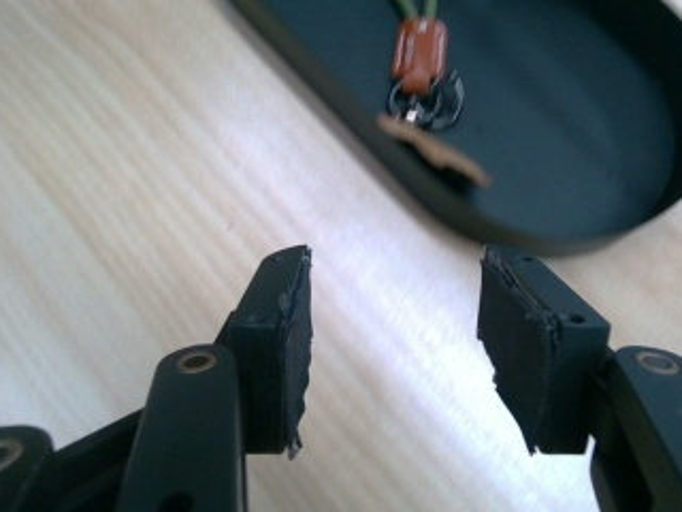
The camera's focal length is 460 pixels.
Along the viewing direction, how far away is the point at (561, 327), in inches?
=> approx. 2.8 in
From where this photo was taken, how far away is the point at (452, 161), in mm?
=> approx. 217 mm
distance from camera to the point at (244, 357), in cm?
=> approx. 7.3 cm
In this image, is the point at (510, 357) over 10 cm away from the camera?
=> nope
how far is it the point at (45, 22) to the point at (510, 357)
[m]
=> approx. 0.285 m
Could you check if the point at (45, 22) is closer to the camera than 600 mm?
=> yep
